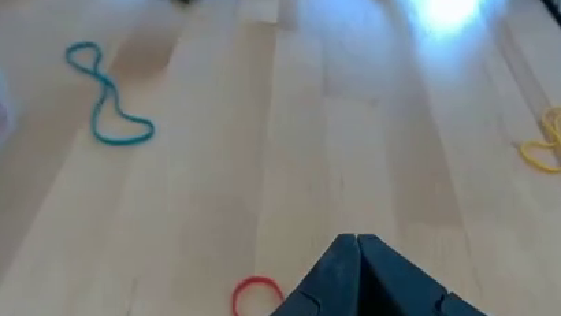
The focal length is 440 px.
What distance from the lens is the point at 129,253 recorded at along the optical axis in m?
0.269

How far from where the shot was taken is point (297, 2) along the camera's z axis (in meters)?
0.498

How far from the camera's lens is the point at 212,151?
333mm

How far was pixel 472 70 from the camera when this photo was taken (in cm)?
43.0

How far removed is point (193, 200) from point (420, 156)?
175 millimetres

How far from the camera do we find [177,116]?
0.356 metres

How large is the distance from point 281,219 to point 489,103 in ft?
0.763

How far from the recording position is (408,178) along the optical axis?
325 mm

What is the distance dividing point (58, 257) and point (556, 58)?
493 mm

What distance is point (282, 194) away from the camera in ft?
1.007

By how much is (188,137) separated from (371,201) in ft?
0.477

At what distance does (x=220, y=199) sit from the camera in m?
0.302

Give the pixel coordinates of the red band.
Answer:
(259,297)

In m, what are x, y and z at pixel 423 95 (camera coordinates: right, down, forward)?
(0.129, -0.056, 0.396)

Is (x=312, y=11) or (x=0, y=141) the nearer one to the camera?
(x=0, y=141)

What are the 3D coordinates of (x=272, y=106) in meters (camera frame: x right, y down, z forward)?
(-0.006, -0.043, 0.372)

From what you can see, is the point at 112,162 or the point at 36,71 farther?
the point at 36,71
